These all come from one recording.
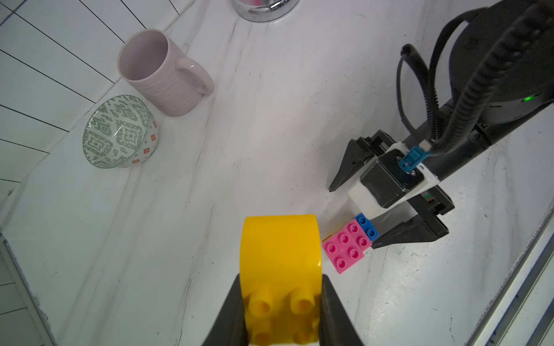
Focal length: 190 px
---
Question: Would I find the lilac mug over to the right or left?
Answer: left

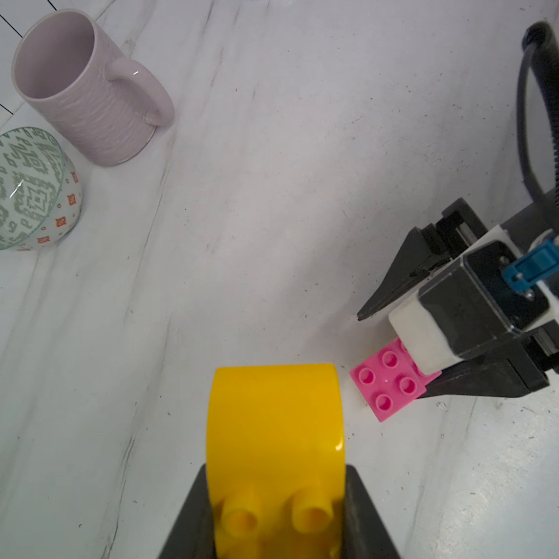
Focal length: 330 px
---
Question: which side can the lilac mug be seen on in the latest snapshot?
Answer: left

